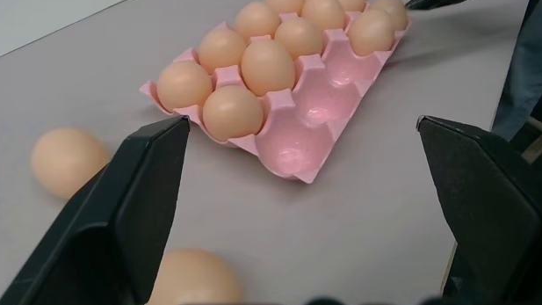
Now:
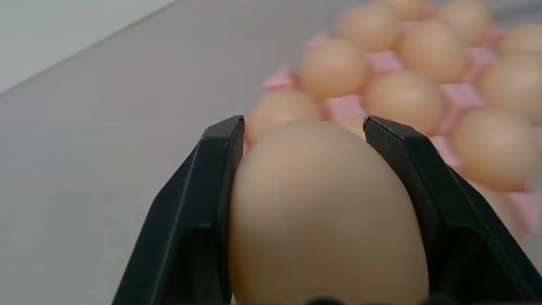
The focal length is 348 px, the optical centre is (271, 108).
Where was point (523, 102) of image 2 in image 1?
[371, 37]
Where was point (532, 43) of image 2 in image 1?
[385, 7]
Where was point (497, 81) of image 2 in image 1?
[356, 25]
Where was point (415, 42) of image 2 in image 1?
[309, 5]
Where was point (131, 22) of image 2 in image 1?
[113, 1]
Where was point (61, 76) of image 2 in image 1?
[63, 35]
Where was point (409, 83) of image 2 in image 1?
[300, 25]
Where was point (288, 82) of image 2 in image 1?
[226, 29]
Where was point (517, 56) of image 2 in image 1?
[371, 12]
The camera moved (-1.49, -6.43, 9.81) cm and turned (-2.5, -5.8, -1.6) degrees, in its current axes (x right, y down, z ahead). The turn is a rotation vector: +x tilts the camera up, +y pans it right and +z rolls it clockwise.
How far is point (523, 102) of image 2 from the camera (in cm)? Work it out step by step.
Match in image 1: (371, 37)
Lens distortion: small
Without the rotation = (371, 37) rotated by (2.5, 5.8, 1.6) degrees = (414, 22)
Shift in x = 414 - 523 = -109 px
Pixels from centre = 414 - 271 = 143 px
Depth = (focal length · move right - pixels from centre · move ahead) / shift = (348 · (-1.49) - 143 · 9.81) / (-109) = (-518.52 - 1402.83) / (-109) = -1921.35 / (-109) = 17.6 cm
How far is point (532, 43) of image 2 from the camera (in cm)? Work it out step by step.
Match in image 1: (385, 7)
Lens distortion: too large to triangulate
Estimated depth ≈ 20.1 cm
